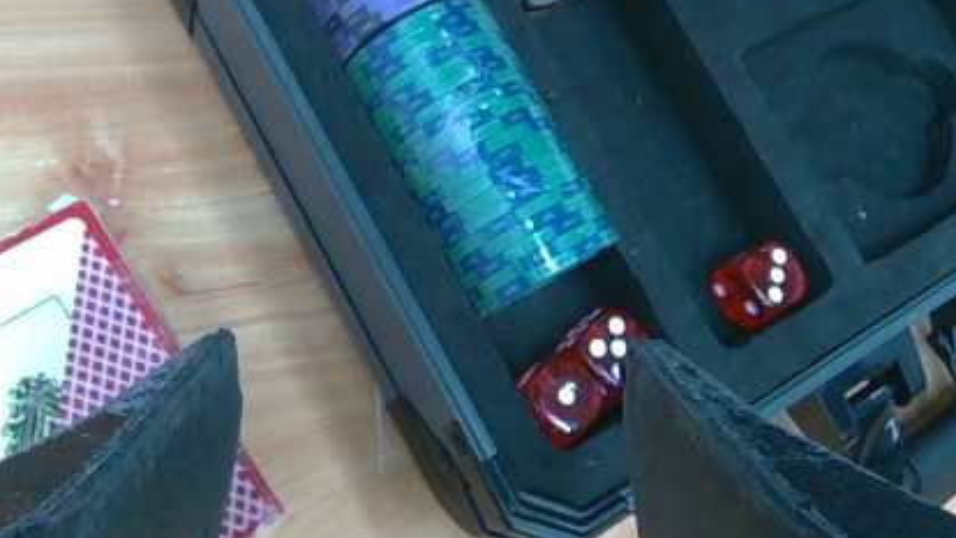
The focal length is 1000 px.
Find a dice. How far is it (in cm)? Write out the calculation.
Pixel: (758, 285)
Opposite edges: (722, 308), (800, 262)
Span in pixels = sqrt((800 - 722)**2 + (308 - 262)**2) = 91 px
Real span ~ 2.4 cm
Depth = focal length * real span / span in pixels = 1000 * 2.4 / 91 = 26.4 cm
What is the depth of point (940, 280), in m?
0.266
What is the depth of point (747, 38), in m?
0.273
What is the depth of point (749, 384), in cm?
24.0
